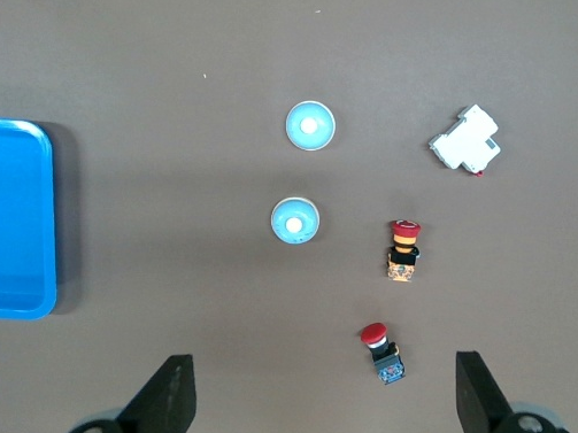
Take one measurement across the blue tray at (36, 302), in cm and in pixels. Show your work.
Actual span ≈ 26.1 cm
Opposite edges: (20, 121), (20, 319)
Apparent span = 319 - 121 = 198 px
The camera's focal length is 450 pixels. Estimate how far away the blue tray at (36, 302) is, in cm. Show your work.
Distance from the camera = focal length × actual span / apparent span = 450 × 26.1 / 198 = 59.3 cm
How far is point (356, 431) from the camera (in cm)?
65.8
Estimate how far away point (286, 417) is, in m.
0.65
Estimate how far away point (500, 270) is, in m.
0.62
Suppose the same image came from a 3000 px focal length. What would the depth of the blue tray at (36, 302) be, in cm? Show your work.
Distance from the camera = focal length × actual span / apparent span = 3000 × 26.1 / 198 = 395.5 cm
